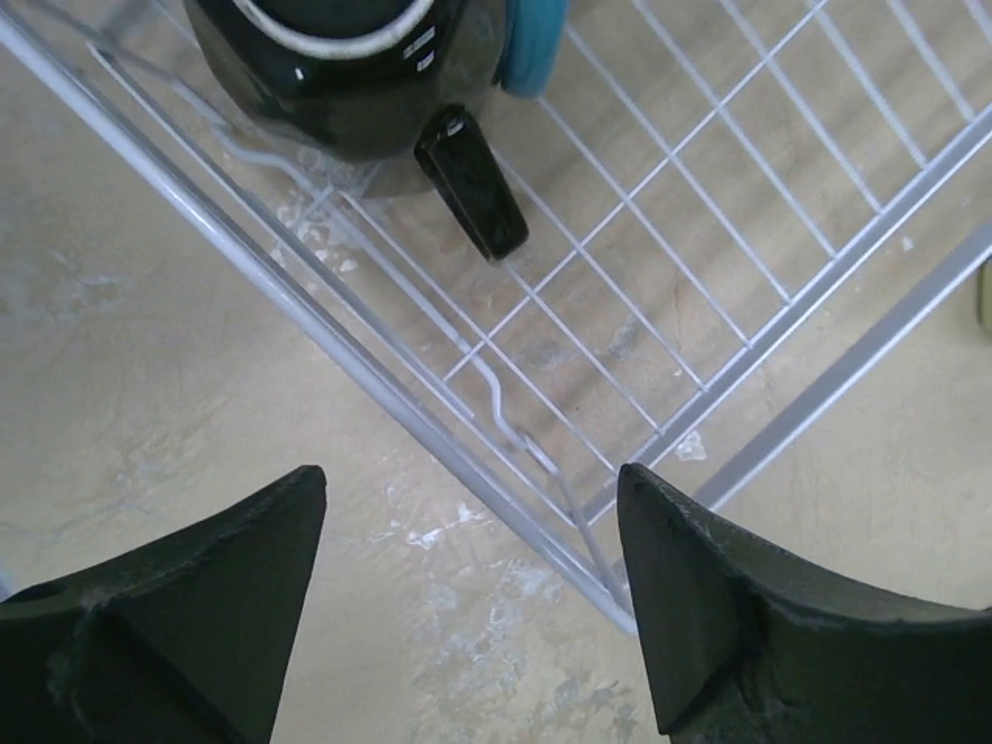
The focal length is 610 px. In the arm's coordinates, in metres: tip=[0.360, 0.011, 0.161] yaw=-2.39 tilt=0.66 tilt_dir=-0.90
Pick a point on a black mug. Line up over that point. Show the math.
Black mug: at (343, 70)
Spot straight below the gripper: (463, 373)
Offset right in the image ≈ -0.026 m
Offset up in the image ≈ 0.091 m
Image right, in the arm's axes = (cos(yaw), sin(yaw)) = (cos(-2.39), sin(-2.39)) = (-0.731, -0.683)
Image up, in the arm's axes = (-sin(yaw), cos(yaw)) = (0.683, -0.731)
Move = offset right × image right + offset up × image up = -0.026 × (-0.731, -0.683) + 0.091 × (0.683, -0.731) = (0.081, -0.049) m
Goal = tip + move = (0.360, 0.011) + (0.081, -0.049) = (0.441, -0.038) m
Length of the move = √(0.081² + (-0.049)²) = 0.095 m
Already lined up (within 0.02 m)? 0.095 ≥ 0.02, so no
